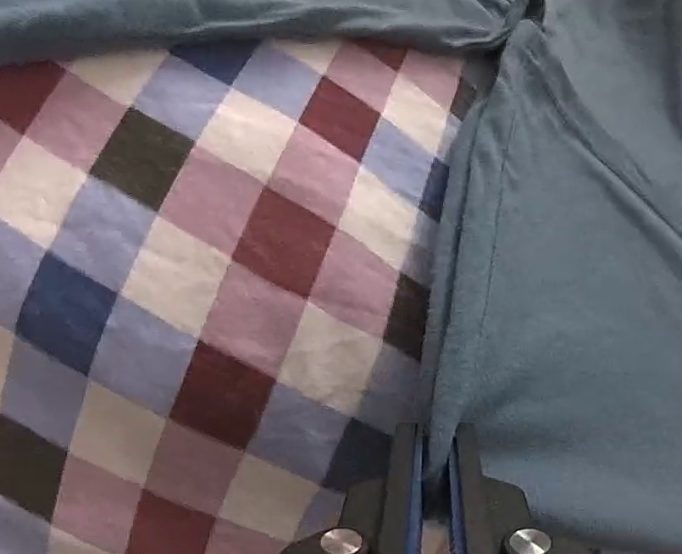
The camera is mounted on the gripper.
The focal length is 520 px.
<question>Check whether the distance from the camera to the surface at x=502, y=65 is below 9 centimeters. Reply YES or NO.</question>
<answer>NO</answer>
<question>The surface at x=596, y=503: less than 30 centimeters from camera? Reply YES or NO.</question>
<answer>YES</answer>
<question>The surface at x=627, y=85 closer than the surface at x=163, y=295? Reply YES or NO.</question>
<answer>NO</answer>
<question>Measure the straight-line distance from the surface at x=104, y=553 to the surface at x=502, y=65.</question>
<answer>23.6 centimeters</answer>
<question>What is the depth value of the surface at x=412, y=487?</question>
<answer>9.2 centimeters</answer>
